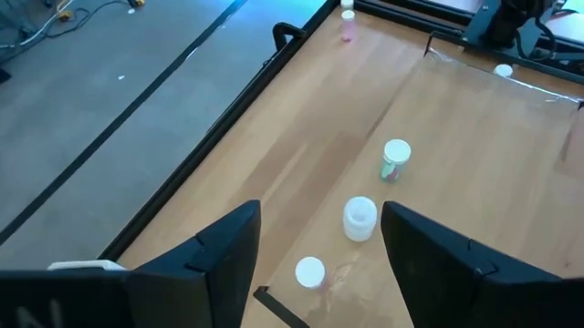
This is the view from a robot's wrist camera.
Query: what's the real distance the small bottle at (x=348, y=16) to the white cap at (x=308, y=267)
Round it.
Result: Close to 56 cm.
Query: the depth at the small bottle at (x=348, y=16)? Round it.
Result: Around 63 cm.
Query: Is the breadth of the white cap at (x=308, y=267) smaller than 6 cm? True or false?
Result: true
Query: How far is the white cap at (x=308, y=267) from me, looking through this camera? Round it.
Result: Somewhere near 26 cm.
